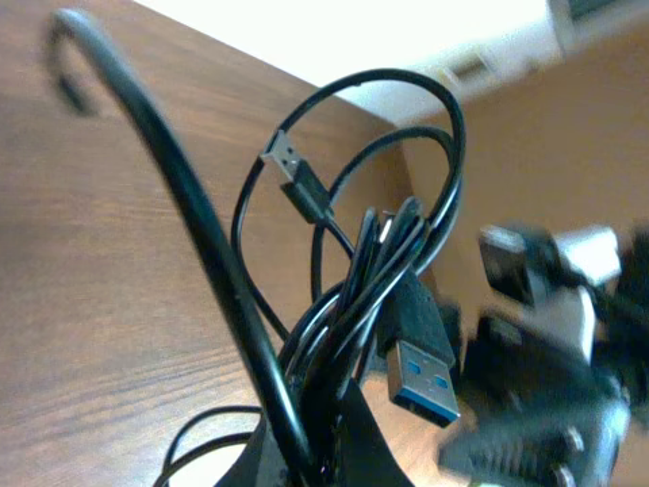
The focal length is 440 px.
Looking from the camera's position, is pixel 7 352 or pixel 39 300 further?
pixel 39 300

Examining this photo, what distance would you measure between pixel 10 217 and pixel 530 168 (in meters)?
0.883

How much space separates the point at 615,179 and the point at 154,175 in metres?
0.814

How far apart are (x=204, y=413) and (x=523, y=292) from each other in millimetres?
314

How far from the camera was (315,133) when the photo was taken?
28.44 inches

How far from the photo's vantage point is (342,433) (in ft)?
0.225

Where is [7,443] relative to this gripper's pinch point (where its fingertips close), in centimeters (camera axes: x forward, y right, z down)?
(19.4, -21.0, 9.8)

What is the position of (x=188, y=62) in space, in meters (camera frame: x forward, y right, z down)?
(0.516, -0.160, -0.212)

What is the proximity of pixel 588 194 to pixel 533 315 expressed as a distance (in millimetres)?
726

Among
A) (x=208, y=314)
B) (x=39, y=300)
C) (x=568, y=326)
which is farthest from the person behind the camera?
(x=208, y=314)

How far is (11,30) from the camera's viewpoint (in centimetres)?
35.6

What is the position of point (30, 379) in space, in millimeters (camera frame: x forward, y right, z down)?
(309, -207, 96)

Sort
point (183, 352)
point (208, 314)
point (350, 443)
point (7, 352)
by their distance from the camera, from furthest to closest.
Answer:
point (208, 314) > point (183, 352) > point (7, 352) > point (350, 443)

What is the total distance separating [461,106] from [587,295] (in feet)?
2.707

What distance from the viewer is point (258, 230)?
1.797ft

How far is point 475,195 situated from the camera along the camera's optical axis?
956mm

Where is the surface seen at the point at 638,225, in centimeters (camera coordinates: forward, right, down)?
(79.7, 58.1, -3.4)

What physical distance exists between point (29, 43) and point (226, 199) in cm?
23.0

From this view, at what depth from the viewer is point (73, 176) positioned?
0.370m

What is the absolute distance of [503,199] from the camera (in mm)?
925

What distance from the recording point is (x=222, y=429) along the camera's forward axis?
43.1 cm

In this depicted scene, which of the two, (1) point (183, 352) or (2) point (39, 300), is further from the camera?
(1) point (183, 352)

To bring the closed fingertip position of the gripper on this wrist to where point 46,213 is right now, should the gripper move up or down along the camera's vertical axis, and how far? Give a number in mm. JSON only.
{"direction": "up", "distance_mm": 58}

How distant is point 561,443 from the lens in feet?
0.661

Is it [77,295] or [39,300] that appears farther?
[77,295]

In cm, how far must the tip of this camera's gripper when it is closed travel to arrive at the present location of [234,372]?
39.1

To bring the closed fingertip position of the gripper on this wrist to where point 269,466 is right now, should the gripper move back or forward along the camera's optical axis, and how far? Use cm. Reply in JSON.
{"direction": "back", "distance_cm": 3.6}
